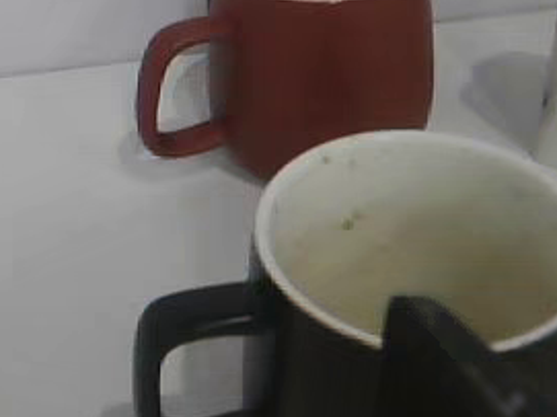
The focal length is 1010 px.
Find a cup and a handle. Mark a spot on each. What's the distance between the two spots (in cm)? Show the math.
Cup: at (315, 29), depth ≈ 35.7 cm
Handle: at (218, 311), depth ≈ 24.6 cm
Offset across the image ≈ 8.7 cm
Depth offset = 35.7 − 24.6 = 11.1 cm
Distance = √(offset across the image² + depth offset²) = √(8.7² + 11.1²) = 14.1 cm
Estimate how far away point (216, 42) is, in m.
0.38
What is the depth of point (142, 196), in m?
0.40
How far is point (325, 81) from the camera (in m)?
0.36
